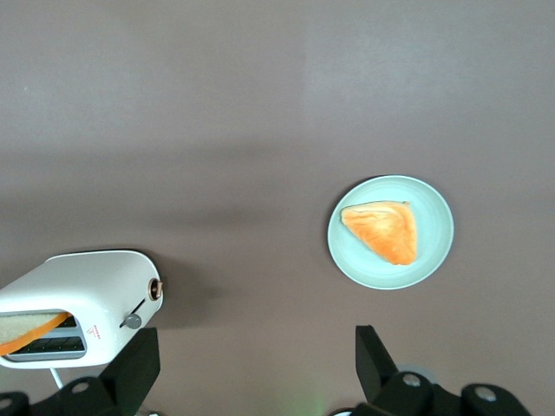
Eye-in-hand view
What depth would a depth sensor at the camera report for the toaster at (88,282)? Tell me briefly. About 50.1cm.
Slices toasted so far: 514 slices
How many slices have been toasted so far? 514 slices have been toasted so far.
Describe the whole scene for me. A plain grey-brown surface is seen from above, with a white toaster at the left holding a slice of bread. To the right is a round, pale blue-green plate with a triangular piece of bread on it. Black gripper parts reach in from the bottom of the view.
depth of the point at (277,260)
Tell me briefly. Roughly 59.6cm from the viewpoint.
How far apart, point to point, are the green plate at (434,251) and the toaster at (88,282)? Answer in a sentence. The distance is about 55.0cm.
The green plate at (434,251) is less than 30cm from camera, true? no
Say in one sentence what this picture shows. A white toaster with bread in it and a pale green plate holding a piece of bread sit on a grey-brown surface, with black gripper parts at the bottom edge.
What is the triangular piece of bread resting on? It is resting on the round plate.
